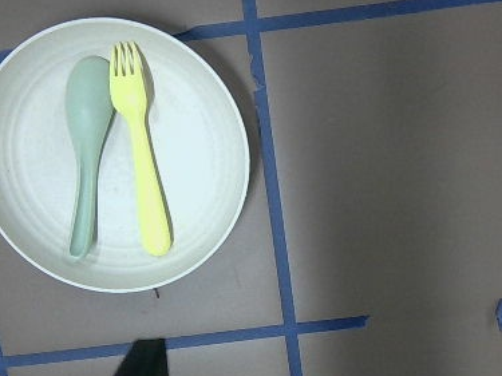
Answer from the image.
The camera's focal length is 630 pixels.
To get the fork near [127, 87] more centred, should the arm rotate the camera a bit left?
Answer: Yes
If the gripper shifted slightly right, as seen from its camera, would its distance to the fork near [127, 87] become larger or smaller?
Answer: Larger
